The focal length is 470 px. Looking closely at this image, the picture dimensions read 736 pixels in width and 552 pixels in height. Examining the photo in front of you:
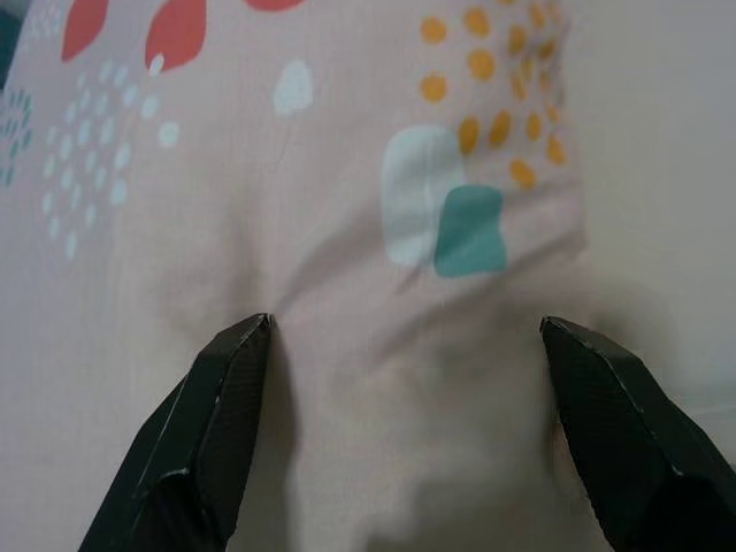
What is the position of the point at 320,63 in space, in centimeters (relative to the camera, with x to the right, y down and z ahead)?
(-0.9, -4.6, 10.4)

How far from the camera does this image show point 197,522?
0.07m

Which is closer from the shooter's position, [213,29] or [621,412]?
[621,412]

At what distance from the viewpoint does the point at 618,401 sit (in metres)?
0.08

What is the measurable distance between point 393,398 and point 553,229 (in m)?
0.06

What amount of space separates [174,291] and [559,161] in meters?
0.10

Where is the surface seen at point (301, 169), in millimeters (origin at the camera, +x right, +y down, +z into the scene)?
(-14, -23, 104)

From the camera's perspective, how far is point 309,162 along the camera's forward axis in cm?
10.4

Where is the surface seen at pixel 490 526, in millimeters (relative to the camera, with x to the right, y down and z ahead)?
(26, 52, 94)

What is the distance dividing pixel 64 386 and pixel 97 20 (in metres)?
0.13

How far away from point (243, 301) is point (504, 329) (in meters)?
0.06

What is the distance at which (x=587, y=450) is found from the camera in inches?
3.45

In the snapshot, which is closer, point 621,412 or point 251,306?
point 621,412

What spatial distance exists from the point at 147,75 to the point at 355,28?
5.8 centimetres

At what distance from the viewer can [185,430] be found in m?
0.07

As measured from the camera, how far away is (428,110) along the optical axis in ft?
0.33

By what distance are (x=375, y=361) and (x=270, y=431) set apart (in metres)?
0.03

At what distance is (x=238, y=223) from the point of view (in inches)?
4.27

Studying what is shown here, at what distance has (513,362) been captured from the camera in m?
0.10

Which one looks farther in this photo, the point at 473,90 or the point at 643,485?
the point at 473,90

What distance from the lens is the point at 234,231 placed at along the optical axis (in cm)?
10.9
